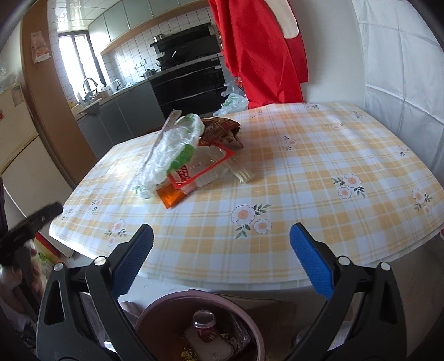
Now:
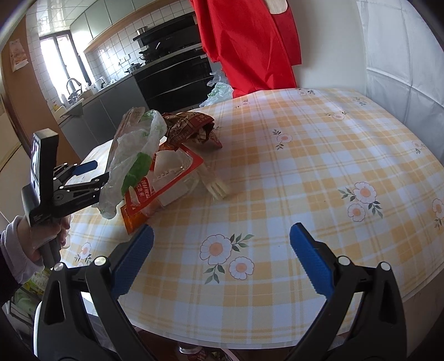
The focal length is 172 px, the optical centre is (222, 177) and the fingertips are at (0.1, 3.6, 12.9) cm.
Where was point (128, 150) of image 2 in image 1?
[175, 142]
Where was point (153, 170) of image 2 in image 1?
[189, 160]
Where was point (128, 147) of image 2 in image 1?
[174, 140]
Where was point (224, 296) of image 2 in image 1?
[251, 246]
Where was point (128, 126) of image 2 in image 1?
[172, 124]
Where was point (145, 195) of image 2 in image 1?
[185, 177]
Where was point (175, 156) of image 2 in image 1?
[205, 152]
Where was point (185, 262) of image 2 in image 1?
[219, 224]
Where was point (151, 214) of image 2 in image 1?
[189, 192]
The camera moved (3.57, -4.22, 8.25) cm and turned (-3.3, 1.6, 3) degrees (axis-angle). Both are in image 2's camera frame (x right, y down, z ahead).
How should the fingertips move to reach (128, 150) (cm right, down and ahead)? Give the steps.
Same point in image 1: (175, 142)
Lens distortion: too large to triangulate
Estimated depth ≈ 18.2 cm
Right of the camera ≈ -11.3 cm
Down from the camera ≈ -3.4 cm
From the fingertips = (right, down, depth) - fingertips = (-11.3, -3.4, 18.2) - (0.1, 3.6, 12.9) = (-11.4, -7.0, 5.3) cm
If I closed now, would that point be between the fingertips? no
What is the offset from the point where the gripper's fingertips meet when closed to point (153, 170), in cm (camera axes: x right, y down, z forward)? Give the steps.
Same point in image 1: (189, 160)
Lens distortion: too large to triangulate
Estimated depth ≈ 27.8 cm
Right of the camera ≈ -12.0 cm
Down from the camera ≈ -1.3 cm
From the fingertips = (right, down, depth) - fingertips = (-12.0, -1.3, 27.8) - (0.1, 3.6, 12.9) = (-12.1, -4.9, 14.9) cm
If I closed now, would that point be between the fingertips? no
